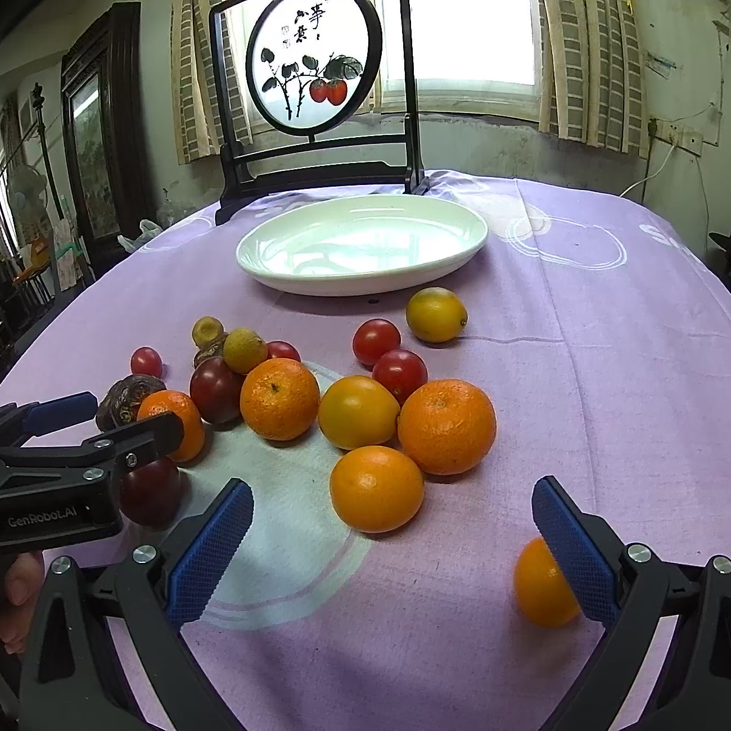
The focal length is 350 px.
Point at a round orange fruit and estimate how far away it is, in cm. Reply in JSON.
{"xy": [377, 487], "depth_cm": 12.8}
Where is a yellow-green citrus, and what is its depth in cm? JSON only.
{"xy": [436, 314], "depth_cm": 22.0}
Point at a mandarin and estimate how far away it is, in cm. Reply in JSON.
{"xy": [447, 424], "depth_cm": 14.3}
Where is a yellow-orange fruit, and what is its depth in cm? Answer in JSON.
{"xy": [356, 411], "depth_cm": 16.0}
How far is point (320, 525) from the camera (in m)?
0.148
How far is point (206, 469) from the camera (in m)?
0.170
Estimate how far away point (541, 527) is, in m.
0.102
